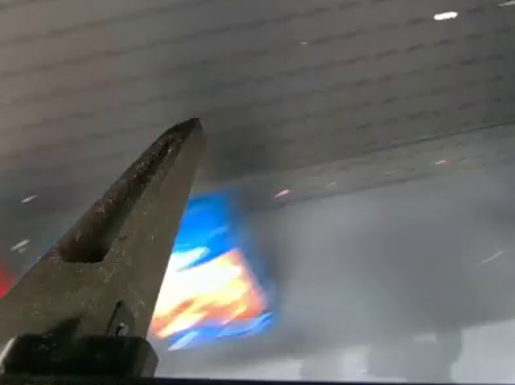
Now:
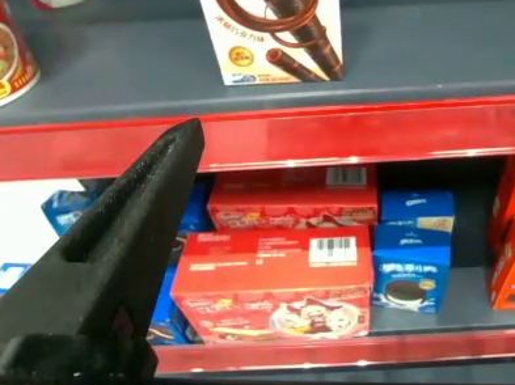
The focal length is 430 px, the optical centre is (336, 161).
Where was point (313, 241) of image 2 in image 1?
out of view
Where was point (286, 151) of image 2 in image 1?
out of view
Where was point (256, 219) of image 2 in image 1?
out of view
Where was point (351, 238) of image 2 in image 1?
out of view
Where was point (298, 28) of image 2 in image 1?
out of view
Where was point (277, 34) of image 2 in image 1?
out of view
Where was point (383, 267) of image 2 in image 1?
out of view
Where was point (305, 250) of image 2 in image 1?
out of view
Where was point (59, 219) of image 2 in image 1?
out of view
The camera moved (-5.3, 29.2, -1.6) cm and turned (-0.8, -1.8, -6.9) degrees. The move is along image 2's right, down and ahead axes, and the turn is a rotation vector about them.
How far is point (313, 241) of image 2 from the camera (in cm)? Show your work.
In image 1: out of view, so can't triangulate
Estimated depth ~ 52.5 cm
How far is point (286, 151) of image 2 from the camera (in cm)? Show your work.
In image 1: out of view, so can't triangulate
Estimated depth ~ 30.1 cm
